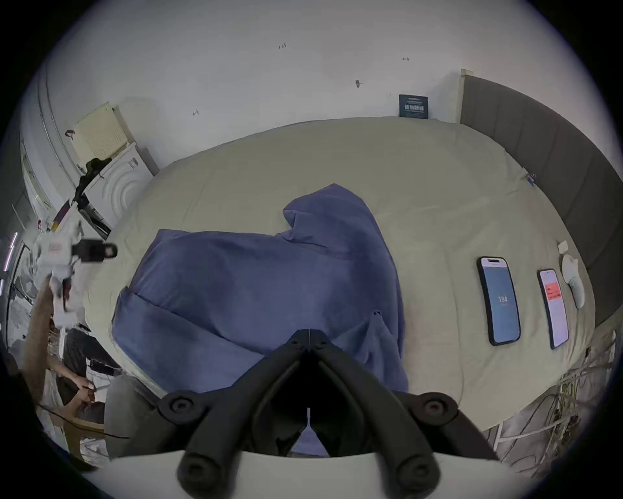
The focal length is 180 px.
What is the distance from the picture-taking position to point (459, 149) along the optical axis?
1.414ft

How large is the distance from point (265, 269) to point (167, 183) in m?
0.933

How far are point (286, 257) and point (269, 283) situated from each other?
47 millimetres

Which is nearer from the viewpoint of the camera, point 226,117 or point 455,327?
point 455,327

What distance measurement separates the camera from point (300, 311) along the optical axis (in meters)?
0.239

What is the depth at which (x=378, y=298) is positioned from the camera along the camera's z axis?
0.217 m

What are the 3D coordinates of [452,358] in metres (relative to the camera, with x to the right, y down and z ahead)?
(0.188, 0.145, 0.169)

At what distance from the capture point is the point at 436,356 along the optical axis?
0.178 metres

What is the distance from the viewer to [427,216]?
30.5 centimetres

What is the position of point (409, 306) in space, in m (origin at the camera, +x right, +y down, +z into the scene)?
(0.137, 0.079, 0.226)

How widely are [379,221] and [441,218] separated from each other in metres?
0.127

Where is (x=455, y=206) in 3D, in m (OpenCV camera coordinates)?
(0.301, -0.090, 0.302)

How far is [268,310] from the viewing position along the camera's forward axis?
249mm

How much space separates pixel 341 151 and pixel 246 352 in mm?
564

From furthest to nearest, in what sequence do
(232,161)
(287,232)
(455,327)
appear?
(232,161), (287,232), (455,327)

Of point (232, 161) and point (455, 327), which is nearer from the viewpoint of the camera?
point (455, 327)

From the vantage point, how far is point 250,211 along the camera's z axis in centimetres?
40.7

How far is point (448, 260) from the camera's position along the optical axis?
248 mm

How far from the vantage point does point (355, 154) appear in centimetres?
49.0

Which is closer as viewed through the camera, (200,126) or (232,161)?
(232,161)

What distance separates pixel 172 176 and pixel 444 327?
1.261 m

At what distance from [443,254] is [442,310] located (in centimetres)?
9.6

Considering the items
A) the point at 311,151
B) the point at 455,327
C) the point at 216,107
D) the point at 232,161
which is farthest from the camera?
the point at 216,107
